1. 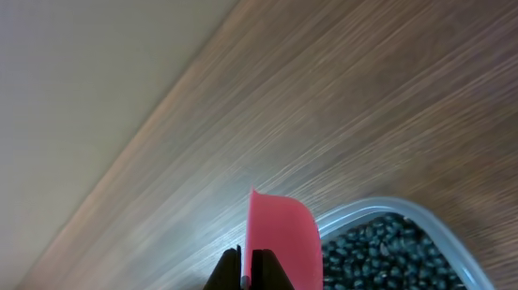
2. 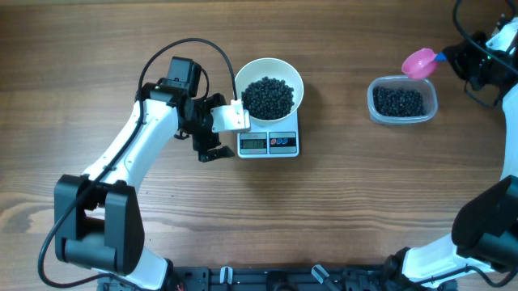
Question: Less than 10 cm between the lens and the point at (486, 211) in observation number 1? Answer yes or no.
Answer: no

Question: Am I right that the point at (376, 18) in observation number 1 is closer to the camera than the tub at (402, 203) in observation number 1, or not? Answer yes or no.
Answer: no

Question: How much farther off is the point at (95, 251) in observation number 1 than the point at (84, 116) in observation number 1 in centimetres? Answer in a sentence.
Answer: Seen from the camera, the point at (95, 251) in observation number 1 lies further off than the point at (84, 116) in observation number 1 by about 13.3 cm.

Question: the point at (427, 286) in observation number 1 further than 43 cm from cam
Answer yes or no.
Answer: no

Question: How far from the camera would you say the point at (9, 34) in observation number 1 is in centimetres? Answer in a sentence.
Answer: The camera depth at the point at (9, 34) in observation number 1 is 30.6 cm.

